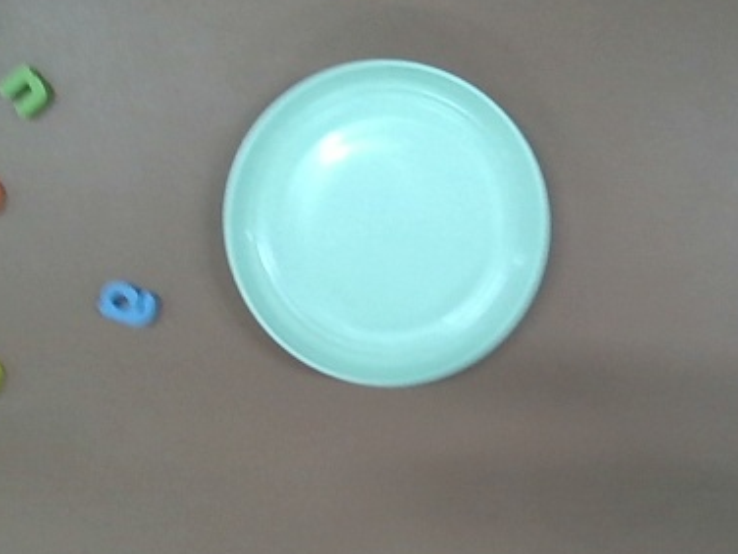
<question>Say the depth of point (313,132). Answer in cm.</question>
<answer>Around 48.2 cm</answer>
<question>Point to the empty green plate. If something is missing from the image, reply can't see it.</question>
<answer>(385,221)</answer>
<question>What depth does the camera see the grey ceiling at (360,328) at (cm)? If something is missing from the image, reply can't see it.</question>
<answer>can't see it</answer>
